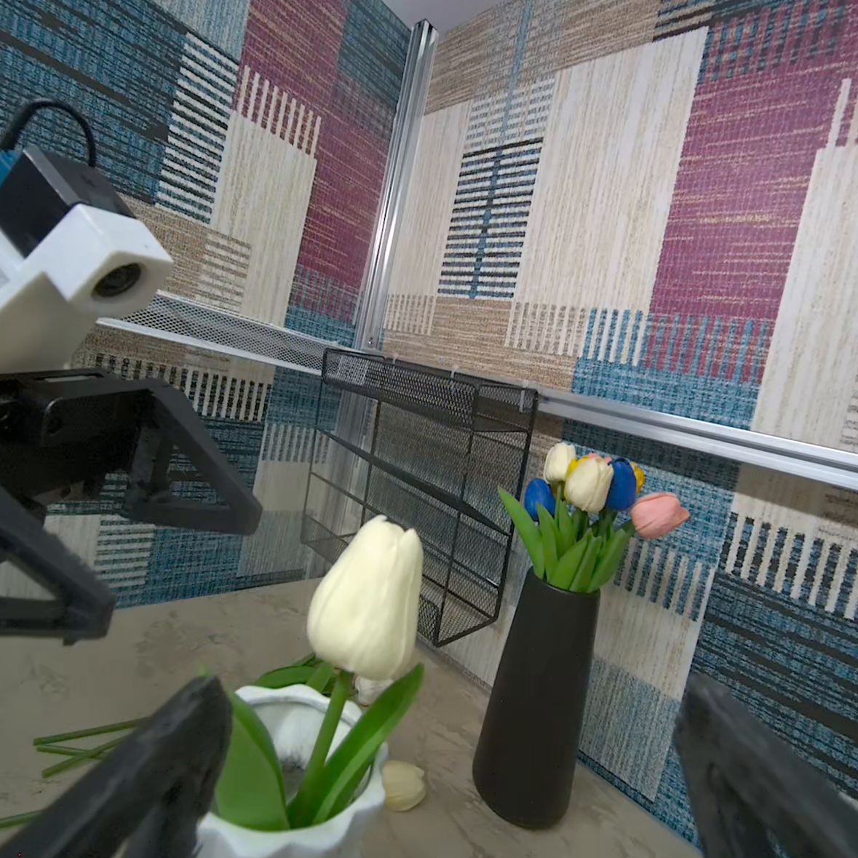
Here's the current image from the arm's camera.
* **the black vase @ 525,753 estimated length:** 21 cm
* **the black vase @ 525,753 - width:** 9 cm
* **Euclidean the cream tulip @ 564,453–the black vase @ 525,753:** 27 cm
